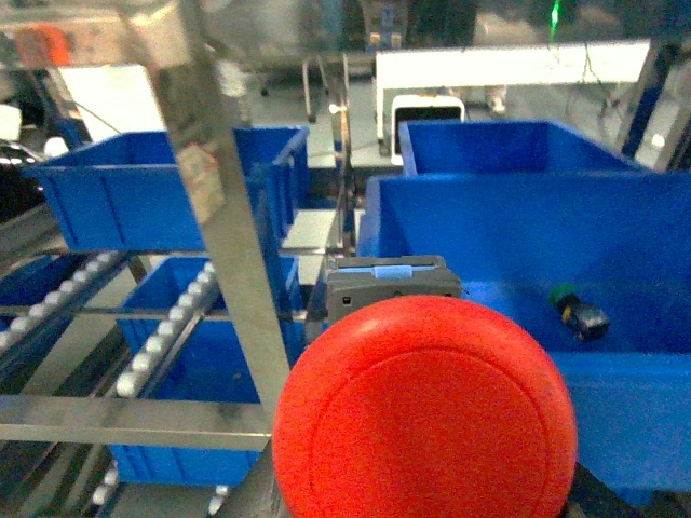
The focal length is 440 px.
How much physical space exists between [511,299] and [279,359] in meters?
0.38

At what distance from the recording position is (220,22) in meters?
0.20

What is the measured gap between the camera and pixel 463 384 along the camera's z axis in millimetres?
65

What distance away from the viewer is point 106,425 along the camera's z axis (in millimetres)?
483

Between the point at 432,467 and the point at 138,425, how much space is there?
0.51m

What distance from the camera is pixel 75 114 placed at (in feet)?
3.24

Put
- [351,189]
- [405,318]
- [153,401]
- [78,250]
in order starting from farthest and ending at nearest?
[351,189] > [78,250] > [153,401] > [405,318]

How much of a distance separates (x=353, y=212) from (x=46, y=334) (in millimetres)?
673

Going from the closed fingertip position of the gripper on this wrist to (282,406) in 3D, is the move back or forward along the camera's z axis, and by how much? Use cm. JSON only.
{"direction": "back", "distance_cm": 2.7}

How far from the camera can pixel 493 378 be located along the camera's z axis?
0.07m

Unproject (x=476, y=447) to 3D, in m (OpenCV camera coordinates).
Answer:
(0.019, 0.029, 0.069)

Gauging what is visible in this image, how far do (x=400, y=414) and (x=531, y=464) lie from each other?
0.02 meters

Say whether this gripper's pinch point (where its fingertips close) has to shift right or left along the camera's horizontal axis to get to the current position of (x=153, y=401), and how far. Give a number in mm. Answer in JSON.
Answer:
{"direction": "left", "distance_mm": 244}

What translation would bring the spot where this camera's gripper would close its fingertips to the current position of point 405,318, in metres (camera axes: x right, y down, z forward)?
(-0.001, -0.015, -0.037)

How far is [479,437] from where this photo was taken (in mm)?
69

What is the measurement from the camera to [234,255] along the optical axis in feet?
0.95

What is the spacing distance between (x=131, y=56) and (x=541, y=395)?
243mm

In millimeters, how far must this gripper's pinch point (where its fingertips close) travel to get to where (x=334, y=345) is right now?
34

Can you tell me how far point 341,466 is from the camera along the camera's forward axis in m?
0.07

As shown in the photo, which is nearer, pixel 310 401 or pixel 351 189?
pixel 310 401

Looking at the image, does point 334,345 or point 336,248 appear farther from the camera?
point 336,248

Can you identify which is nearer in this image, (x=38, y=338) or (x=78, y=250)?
(x=38, y=338)

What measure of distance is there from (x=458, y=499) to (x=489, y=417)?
1.4 centimetres

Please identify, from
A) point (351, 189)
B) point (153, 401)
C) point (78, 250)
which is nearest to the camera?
point (153, 401)

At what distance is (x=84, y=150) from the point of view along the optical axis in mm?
889

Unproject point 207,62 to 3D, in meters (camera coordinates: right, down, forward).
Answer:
(-0.074, -0.104, 0.216)

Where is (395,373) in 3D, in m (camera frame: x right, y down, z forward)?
(0.006, 0.015, 0.063)
